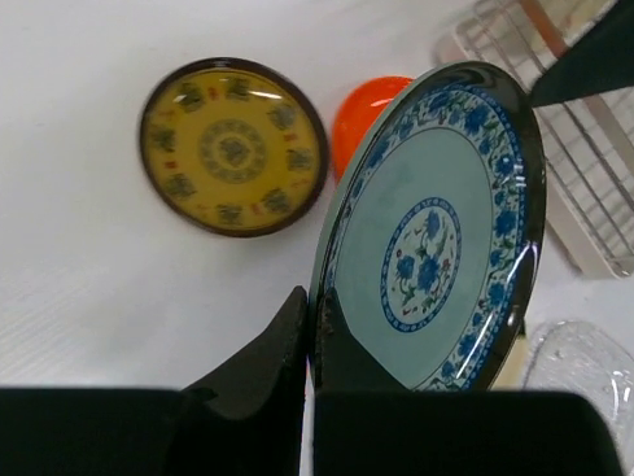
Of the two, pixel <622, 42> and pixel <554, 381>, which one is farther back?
Pixel <554, 381>

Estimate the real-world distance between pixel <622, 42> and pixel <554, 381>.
About 34.5 centimeters

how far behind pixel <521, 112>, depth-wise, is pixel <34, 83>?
About 18.6 centimeters

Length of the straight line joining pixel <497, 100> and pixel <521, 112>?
About 1.5 centimeters

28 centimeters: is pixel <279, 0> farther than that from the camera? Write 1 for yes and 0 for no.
1

